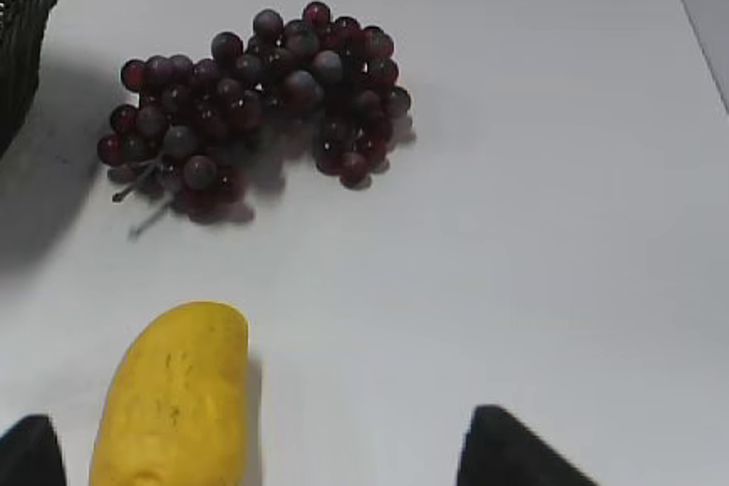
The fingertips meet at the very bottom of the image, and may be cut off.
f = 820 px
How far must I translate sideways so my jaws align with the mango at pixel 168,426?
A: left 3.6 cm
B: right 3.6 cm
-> A: left 3.6 cm
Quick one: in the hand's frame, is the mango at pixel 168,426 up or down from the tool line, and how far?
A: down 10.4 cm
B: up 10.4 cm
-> A: down 10.4 cm
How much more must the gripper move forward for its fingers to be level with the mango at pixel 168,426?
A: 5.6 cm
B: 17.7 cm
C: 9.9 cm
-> B: 17.7 cm
